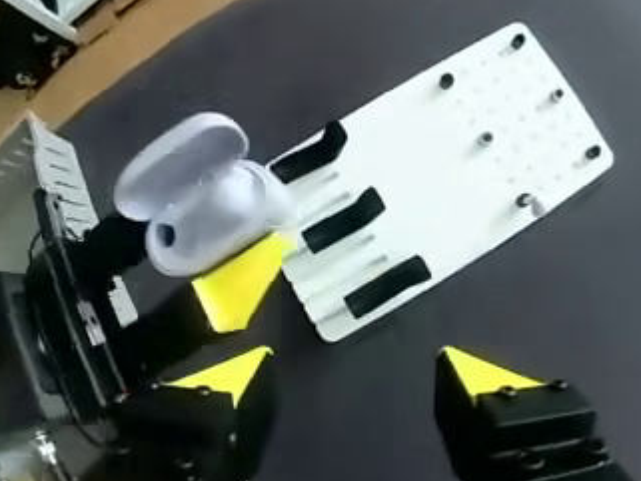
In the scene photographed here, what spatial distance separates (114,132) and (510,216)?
1.289 ft

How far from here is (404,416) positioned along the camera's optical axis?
33.7 cm

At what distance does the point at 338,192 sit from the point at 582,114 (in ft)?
0.74

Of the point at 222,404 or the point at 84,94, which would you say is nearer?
the point at 222,404

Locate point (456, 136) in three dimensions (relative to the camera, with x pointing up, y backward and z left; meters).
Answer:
(0.085, -0.328, -0.111)

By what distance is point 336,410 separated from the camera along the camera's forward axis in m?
0.35

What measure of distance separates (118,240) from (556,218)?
320 mm

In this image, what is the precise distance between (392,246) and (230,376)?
0.25 meters

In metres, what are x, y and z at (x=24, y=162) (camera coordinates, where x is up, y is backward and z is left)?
(0.077, -0.383, 0.335)

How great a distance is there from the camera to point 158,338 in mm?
153

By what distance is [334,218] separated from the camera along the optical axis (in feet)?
1.06

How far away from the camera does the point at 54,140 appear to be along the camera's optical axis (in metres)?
0.38

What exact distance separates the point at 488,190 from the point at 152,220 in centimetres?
27.0

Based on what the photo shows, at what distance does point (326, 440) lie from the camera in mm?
349

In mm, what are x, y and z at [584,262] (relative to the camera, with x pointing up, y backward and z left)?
(-23, -310, -222)

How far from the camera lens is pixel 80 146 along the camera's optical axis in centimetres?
41.0

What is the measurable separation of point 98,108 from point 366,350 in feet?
1.22

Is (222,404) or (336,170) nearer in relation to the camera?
(222,404)

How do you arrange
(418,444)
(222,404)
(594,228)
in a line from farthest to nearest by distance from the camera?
(418,444) > (594,228) > (222,404)

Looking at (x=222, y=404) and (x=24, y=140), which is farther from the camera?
(x=24, y=140)

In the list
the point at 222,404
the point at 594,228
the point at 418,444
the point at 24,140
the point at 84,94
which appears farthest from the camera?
the point at 84,94

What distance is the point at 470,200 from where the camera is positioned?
0.33m

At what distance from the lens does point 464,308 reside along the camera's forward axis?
329 millimetres
